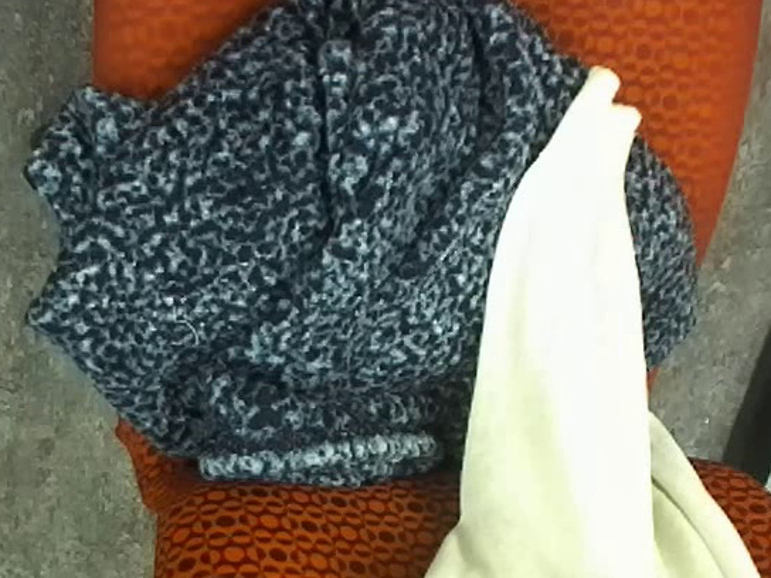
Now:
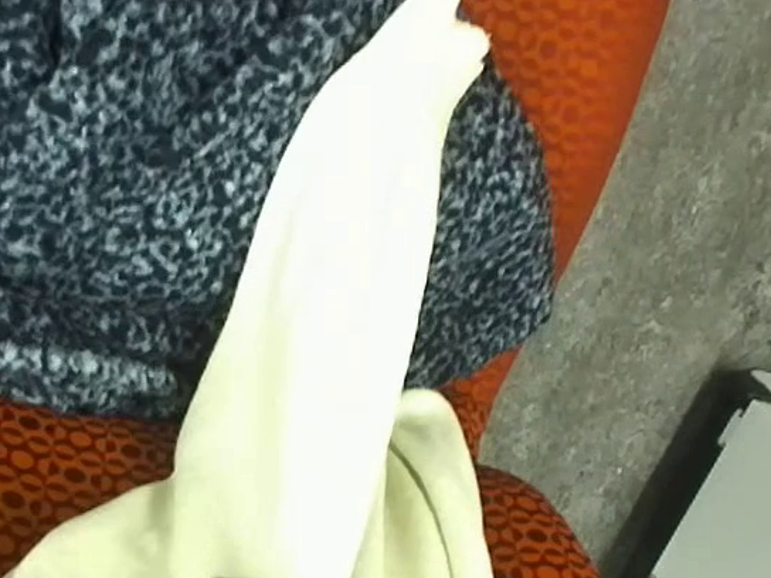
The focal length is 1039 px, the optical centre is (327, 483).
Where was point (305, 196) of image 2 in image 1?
[528, 274]
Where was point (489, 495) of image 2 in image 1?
[707, 482]
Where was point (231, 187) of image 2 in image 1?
[462, 278]
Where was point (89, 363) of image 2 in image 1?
[381, 444]
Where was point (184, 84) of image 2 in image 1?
[419, 206]
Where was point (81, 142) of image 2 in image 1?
[364, 274]
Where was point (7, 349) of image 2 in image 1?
[326, 448]
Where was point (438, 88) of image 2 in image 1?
[613, 164]
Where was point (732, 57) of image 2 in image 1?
hidden
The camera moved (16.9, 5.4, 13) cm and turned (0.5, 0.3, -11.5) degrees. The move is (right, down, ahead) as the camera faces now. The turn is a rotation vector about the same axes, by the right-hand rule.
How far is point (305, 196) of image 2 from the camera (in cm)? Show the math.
In image 1: (528, 274)
Lens distortion: small
Without the rotation = (528, 274) rotated by (-0.5, -0.3, 11.5) degrees = (559, 327)
Disparity in x = 559 - 305 = 254 px
Pixels from centre = 559 - 327 = 232 px
Depth = (focal length * move right - pixels from centre * move ahead) / disparity = (1039 * 16.9 - 232 * 13) / 254 = (17559.1 - 3016) / 254 = 14543.1 / 254 = 57.3 cm
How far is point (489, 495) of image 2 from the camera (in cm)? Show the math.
In image 1: (707, 482)
Lens distortion: small
Without the rotation = (707, 482) rotated by (-0.5, -0.3, 11.5) degrees = (693, 566)
Disparity in x = 693 - 489 = 204 px
Pixels from centre = 693 - 327 = 366 px
Depth = (focal length * move right - pixels from centre * move ahead) / disparity = (1039 * 16.9 - 366 * 13) / 204 = (17559.1 - 4758) / 204 = 12801.1 / 204 = 62.8 cm
